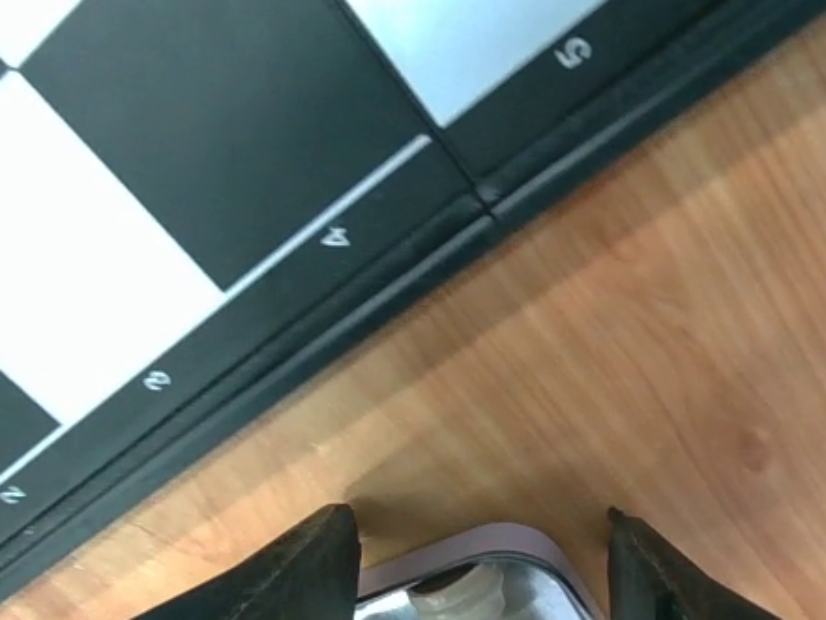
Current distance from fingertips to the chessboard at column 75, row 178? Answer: 8 cm
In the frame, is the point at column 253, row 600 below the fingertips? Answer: yes
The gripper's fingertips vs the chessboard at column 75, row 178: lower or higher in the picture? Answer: lower
